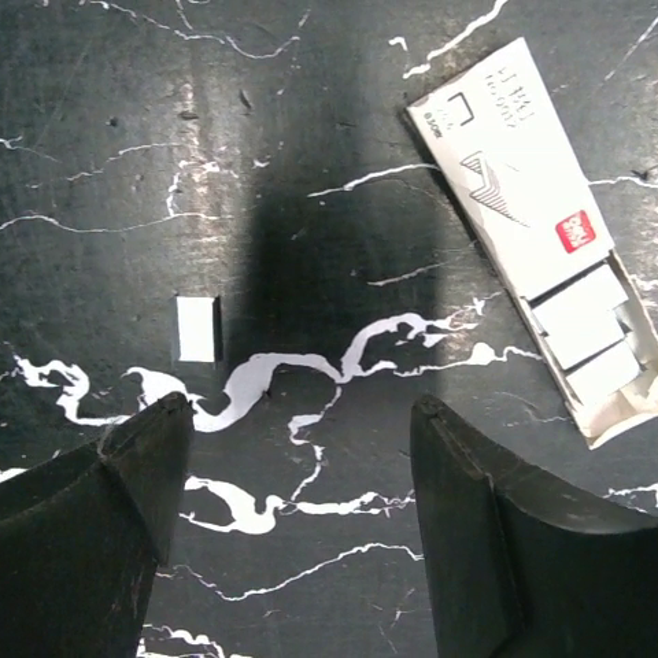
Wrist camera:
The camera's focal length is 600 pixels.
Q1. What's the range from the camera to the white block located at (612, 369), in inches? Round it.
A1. The distance between the lens and the white block located at (612, 369) is 7 inches.

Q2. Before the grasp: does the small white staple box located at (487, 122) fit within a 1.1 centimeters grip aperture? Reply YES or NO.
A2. NO.

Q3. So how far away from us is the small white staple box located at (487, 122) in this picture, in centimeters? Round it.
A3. The small white staple box located at (487, 122) has a depth from the camera of 13 centimeters.

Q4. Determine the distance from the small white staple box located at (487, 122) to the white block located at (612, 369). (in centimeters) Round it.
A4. The real-world distance between the small white staple box located at (487, 122) and the white block located at (612, 369) is approximately 8 centimeters.

